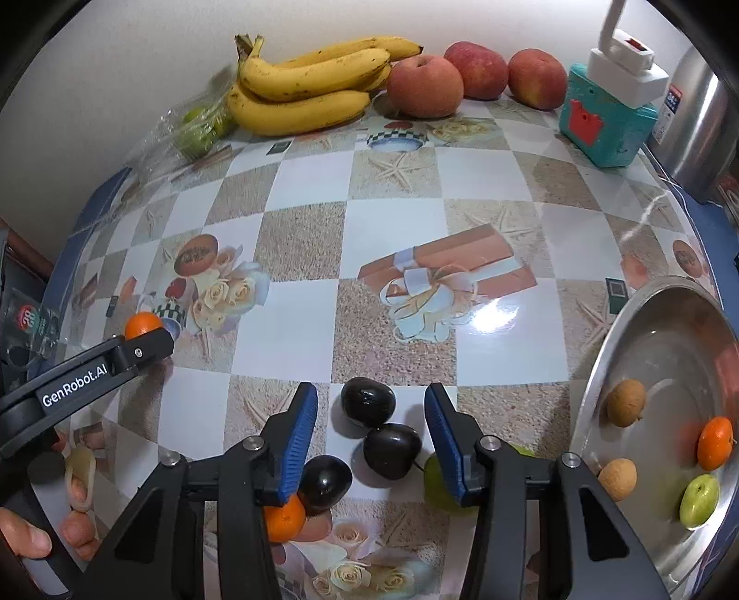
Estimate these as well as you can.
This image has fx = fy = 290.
Question: Please identify which of the spot at pixel column 448, row 429 and the spot at pixel column 239, row 471 is nearest the camera. Tell me briefly.
Answer: Looks like the spot at pixel column 239, row 471.

Question: The spot at pixel column 224, row 470 vs the spot at pixel column 359, row 501: is the first one farther from the camera? (yes/no)
Answer: No.

Question: Report the depth value at the spot at pixel column 457, row 248. No need to be exact. Tell me briefly.
Answer: Depth: 16 centimetres.

Question: Is the spot at pixel column 233, row 287 less than 40 centimetres out from the lens? (yes/no)
Answer: Yes.

Question: What's the depth to the spot at pixel column 341, row 183? No need to be exact. Tell me briefly.
Answer: Maybe 20 centimetres.

